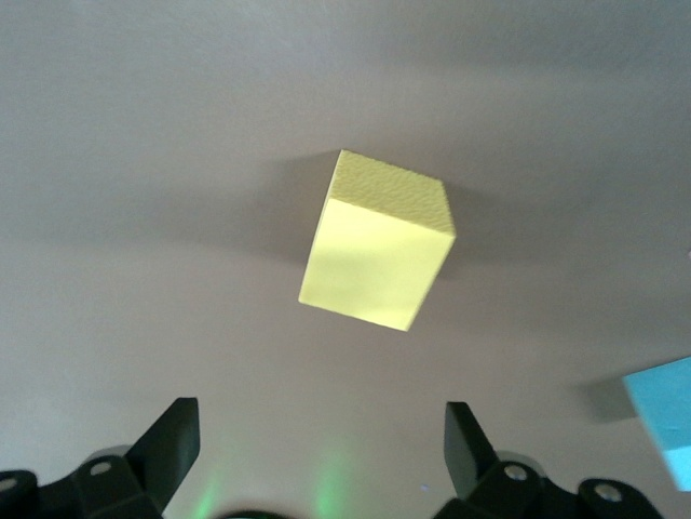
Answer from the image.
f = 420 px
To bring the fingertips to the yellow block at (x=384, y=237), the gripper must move 27 millimeters right, 72 millimeters up and 35 millimeters forward.
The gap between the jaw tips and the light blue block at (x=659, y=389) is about 271 millimeters.
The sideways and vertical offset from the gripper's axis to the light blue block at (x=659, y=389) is 234 millimeters right and 40 millimeters down.
